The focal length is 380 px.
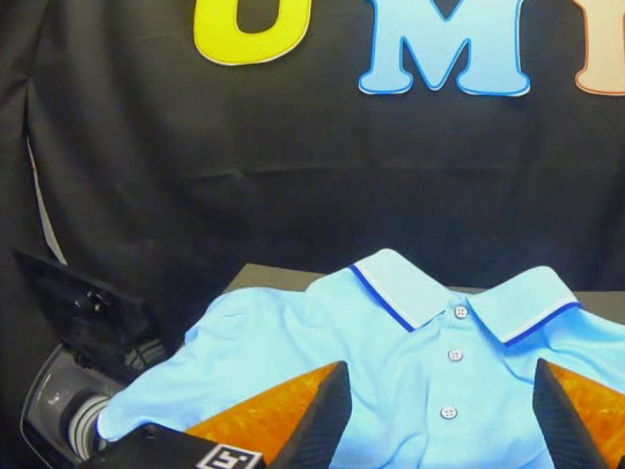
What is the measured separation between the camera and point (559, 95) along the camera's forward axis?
63.0 cm

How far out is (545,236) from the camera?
0.78 metres

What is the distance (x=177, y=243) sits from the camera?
924 millimetres

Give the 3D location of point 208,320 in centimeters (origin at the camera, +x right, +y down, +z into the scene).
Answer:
(-7.9, 6.8, 26.3)

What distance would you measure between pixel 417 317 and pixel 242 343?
4.91 inches

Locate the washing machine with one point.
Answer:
(71, 393)

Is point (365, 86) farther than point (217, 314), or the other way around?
point (365, 86)

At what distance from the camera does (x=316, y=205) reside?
33.86 inches

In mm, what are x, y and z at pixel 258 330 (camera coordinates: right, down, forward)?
(-41, 75, 258)

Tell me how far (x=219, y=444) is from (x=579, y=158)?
35.13 inches

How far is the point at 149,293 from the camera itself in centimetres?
96.4

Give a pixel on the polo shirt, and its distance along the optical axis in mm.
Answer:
[443,439], 166 mm

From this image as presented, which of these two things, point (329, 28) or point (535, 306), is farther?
point (329, 28)

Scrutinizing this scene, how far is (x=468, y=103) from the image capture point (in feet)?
2.27

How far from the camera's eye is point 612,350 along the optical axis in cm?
17.7

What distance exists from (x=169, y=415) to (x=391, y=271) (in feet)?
0.69

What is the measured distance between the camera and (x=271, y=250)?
36.19 inches

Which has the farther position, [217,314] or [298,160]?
[298,160]
